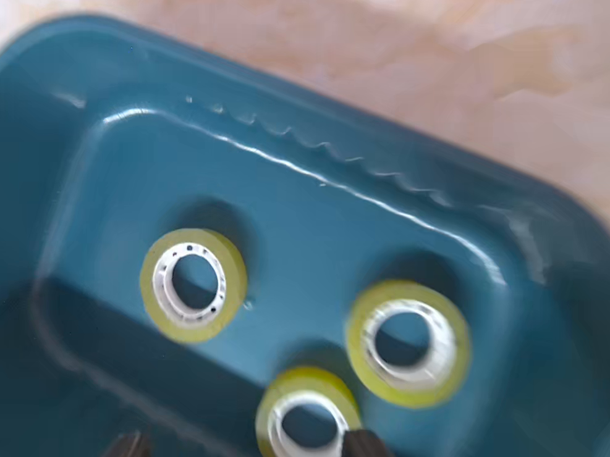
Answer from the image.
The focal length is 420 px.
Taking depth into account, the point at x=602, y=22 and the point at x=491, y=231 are 10 centimeters apart.
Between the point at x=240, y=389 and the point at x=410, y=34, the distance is 18 centimeters.
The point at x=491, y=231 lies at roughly 19 centimeters from the camera.
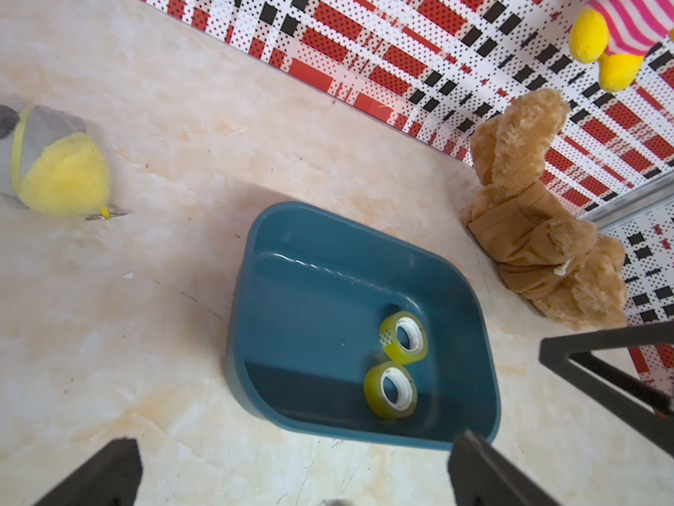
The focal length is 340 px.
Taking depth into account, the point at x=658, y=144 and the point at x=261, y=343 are 77 centimeters apart.
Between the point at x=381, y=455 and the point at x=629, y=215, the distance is 76 centimeters.
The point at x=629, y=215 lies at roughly 77 centimeters from the camera.
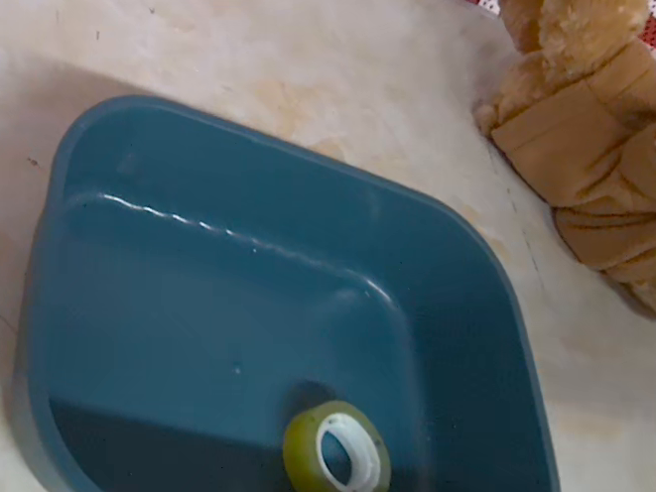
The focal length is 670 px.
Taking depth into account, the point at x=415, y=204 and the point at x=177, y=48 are 16 centimeters apart.
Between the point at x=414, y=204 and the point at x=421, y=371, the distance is 9 centimeters.
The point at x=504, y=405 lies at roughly 37 centimeters from the camera.
